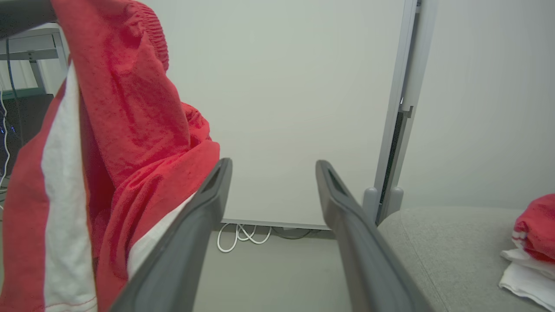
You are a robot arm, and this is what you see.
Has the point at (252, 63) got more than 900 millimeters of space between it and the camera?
no

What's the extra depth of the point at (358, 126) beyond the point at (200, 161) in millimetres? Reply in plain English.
Roughly 444 millimeters farther from the camera.

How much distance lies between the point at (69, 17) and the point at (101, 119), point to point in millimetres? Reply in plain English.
~62 millimeters

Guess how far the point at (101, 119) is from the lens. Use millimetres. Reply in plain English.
134 millimeters or so.

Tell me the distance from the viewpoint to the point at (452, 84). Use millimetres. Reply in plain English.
That's 548 millimeters.

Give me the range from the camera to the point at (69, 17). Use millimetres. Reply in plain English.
117 millimeters, roughly.

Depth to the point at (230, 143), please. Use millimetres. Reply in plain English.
Its depth is about 679 millimeters.

